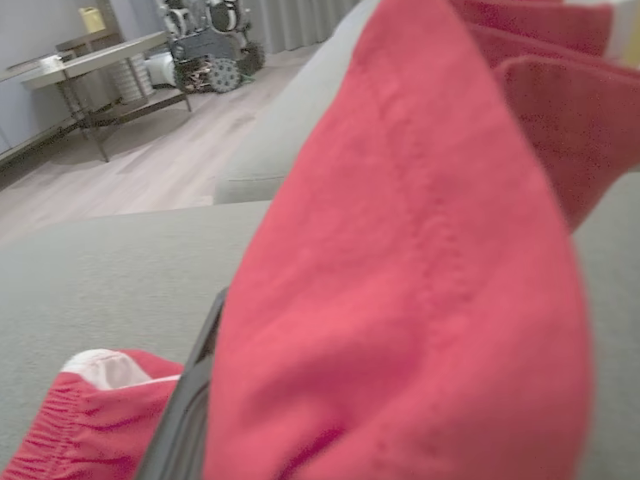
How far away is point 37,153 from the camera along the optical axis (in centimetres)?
244.7

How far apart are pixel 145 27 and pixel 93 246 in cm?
375.4

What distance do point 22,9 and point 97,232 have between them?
9.551 ft

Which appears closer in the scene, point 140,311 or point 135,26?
point 140,311

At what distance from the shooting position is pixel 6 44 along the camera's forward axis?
2.321m

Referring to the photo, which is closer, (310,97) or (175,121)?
(310,97)

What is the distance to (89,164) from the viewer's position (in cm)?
201.4

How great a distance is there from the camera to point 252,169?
0.610m

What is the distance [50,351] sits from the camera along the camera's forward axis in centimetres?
27.6

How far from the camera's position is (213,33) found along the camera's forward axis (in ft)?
8.970

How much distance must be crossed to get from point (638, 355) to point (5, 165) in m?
3.080

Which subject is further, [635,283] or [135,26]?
[135,26]

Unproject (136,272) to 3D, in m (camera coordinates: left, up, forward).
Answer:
(0.158, -0.028, 0.347)

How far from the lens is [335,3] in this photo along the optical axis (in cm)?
331.4

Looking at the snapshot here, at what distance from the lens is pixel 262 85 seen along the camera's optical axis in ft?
8.671

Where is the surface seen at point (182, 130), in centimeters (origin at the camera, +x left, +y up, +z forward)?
(71.3, 57.5, 217.0)

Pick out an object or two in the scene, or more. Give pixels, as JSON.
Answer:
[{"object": "lifted red cloth", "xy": [406, 308]}]

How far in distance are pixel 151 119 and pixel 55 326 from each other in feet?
8.234
